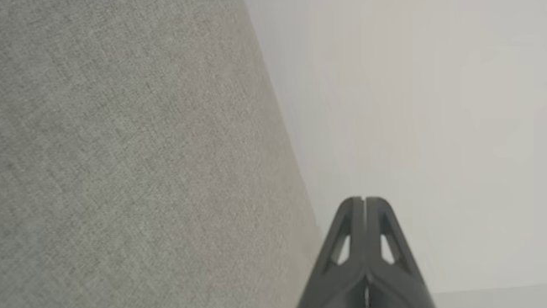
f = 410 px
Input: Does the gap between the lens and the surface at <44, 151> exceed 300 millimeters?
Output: No
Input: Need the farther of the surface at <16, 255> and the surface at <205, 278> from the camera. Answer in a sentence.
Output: That would be the surface at <205, 278>.
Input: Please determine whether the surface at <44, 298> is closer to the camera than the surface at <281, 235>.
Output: Yes
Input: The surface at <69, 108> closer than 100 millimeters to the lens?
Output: No
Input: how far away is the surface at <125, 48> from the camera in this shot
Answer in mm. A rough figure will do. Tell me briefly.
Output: Roughly 237 millimeters from the viewpoint.
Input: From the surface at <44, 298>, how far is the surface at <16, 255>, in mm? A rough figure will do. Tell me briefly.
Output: Close to 21 millimeters.
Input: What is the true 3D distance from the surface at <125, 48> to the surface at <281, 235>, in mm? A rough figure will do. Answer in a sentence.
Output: I get 232 millimeters.
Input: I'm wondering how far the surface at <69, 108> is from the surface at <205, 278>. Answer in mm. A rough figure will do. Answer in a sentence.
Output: It comes to 132 millimeters.
